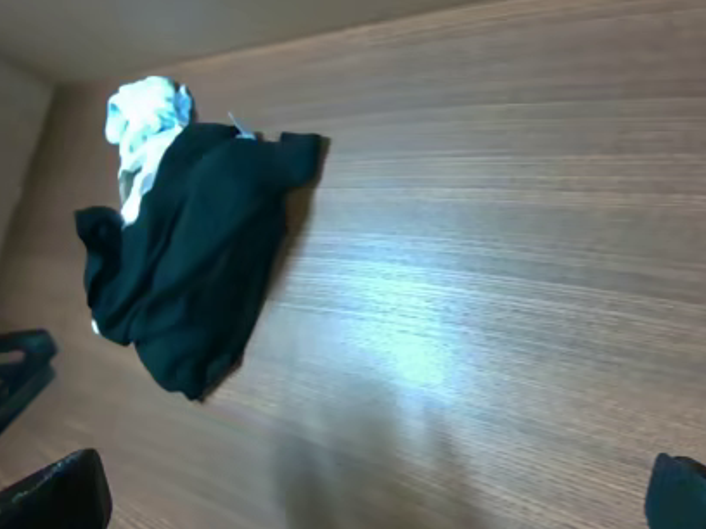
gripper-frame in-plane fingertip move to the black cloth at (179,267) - 0.191 meters to the left, 0.129 meters down.
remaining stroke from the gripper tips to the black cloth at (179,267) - 0.384 meters.
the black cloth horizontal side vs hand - Left.
